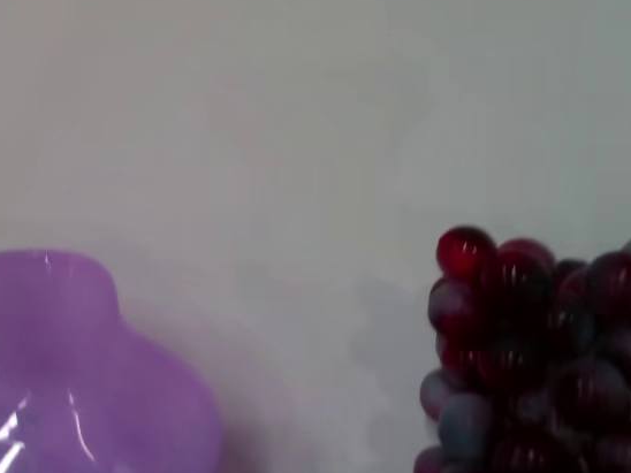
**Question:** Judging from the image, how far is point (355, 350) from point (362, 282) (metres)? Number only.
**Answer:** 0.030

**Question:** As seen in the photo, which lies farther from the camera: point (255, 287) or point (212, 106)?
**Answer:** point (212, 106)

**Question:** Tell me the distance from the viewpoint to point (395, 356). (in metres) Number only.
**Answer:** 0.276

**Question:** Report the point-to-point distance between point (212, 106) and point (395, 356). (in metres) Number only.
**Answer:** 0.169

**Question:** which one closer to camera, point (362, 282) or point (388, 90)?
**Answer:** point (362, 282)

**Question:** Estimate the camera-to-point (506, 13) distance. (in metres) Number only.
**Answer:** 0.362

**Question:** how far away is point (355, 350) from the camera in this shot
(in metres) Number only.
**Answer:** 0.280

